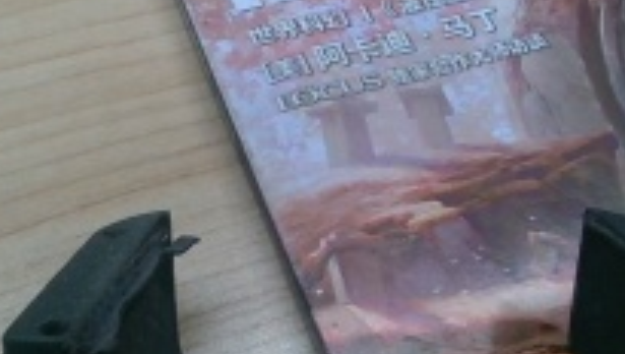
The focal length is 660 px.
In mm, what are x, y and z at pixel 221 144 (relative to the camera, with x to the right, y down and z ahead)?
(-18, -6, 128)

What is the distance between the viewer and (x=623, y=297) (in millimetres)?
79

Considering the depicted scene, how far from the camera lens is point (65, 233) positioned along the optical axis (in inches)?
4.52

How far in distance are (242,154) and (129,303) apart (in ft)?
0.178

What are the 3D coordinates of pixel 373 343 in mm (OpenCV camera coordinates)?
(10, 26, 102)

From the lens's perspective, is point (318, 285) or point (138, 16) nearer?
point (318, 285)

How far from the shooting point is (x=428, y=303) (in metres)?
0.107

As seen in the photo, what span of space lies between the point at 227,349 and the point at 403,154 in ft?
0.156

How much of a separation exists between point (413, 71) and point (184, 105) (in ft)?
0.151

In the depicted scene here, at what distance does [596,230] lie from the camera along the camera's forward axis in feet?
0.273

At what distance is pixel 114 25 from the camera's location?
143mm

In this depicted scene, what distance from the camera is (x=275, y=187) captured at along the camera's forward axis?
11.7 cm

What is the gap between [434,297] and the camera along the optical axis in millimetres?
108

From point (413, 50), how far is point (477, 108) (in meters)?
0.018

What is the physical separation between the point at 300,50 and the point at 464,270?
5.5 centimetres

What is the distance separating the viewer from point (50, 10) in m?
0.143

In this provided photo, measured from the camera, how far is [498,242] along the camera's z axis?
115 millimetres

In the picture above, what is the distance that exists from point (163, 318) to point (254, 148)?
45 mm

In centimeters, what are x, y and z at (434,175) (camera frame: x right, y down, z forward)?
(2.2, 0.0, 12.1)

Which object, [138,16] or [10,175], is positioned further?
[138,16]
